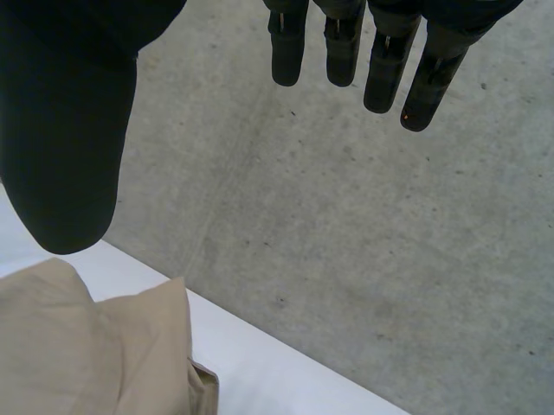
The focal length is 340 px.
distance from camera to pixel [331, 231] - 66 cm
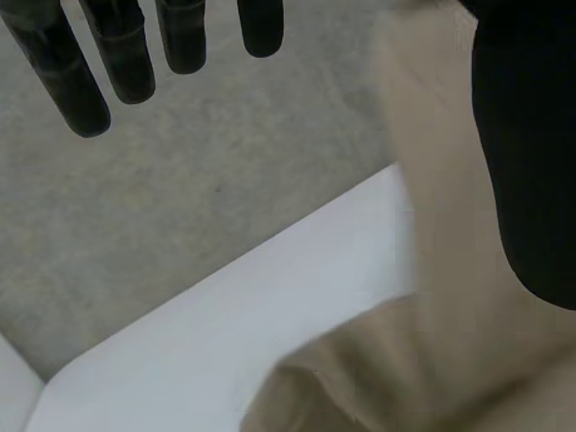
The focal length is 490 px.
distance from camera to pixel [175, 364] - 54 cm
